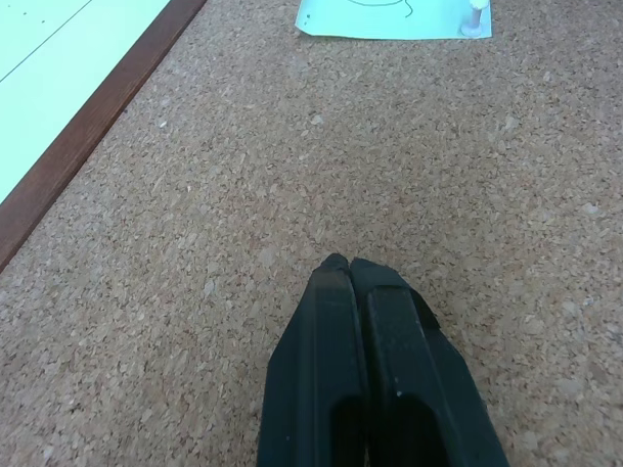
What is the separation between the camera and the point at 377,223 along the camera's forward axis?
111 mm

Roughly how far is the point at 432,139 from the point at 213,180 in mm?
70

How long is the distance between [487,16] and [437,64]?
33 millimetres

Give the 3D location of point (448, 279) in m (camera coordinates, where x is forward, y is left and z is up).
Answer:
(0.100, -0.034, -0.012)

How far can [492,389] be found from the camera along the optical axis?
85 mm

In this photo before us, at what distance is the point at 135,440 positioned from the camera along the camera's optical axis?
92 mm

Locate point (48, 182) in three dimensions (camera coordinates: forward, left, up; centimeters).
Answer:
(13.9, 9.2, 1.8)

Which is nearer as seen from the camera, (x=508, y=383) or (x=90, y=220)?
(x=508, y=383)

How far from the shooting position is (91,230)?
12.6 centimetres

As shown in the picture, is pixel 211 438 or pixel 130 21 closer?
pixel 211 438

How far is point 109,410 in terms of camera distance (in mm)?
96

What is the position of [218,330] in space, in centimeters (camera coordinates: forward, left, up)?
(10.2, 2.4, -2.5)

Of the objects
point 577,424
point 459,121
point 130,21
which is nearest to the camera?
point 577,424

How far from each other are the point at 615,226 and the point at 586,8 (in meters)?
0.095

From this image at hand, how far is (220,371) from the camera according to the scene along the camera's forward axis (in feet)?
0.318

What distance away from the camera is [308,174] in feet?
0.406

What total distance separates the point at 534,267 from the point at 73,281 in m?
0.126

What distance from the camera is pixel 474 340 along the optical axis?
9.1 centimetres

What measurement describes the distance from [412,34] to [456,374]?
13.1 cm

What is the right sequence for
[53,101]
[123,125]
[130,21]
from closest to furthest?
1. [123,125]
2. [53,101]
3. [130,21]

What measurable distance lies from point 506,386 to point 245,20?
17.0 centimetres

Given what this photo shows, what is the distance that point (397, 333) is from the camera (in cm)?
6.8

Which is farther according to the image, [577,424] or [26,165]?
[26,165]
